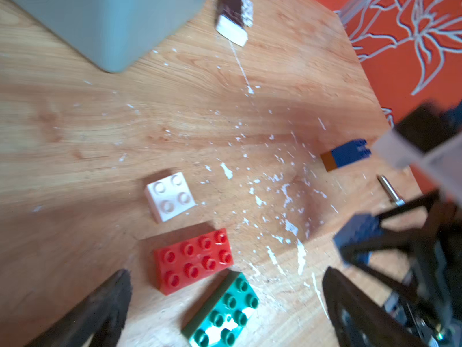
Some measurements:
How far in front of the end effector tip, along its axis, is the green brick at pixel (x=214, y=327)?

2.2 centimetres along the approach axis.

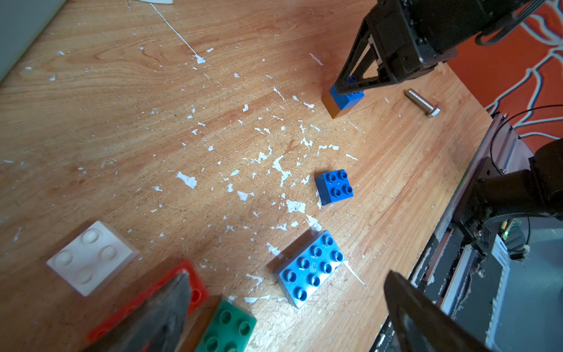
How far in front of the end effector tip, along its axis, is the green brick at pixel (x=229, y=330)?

1.7 centimetres along the approach axis.

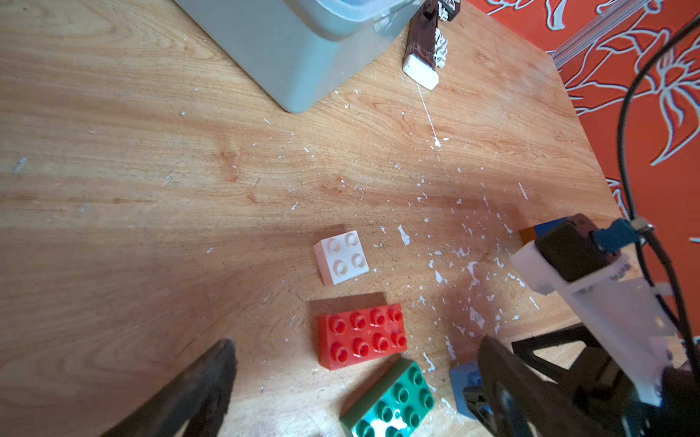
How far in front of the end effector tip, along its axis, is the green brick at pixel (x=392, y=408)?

2.7 centimetres along the approach axis.

